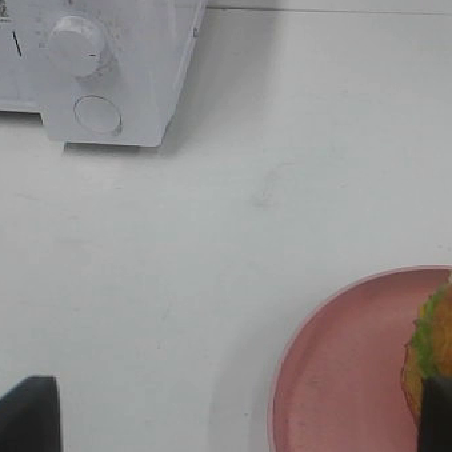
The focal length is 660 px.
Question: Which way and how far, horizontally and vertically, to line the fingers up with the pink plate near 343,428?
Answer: You'd go 6.1 centimeters to the right and 15.3 centimeters down.

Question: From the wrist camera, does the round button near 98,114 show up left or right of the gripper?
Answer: Left, no doubt.

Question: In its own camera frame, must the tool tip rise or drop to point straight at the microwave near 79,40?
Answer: Up, in the camera frame.

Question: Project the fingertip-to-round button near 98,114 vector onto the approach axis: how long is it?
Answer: 41.7 centimeters along the approach axis.

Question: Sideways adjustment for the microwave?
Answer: 10.0 centimeters to the left, roughly.

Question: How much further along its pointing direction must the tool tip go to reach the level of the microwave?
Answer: Close to 36.7 centimeters.

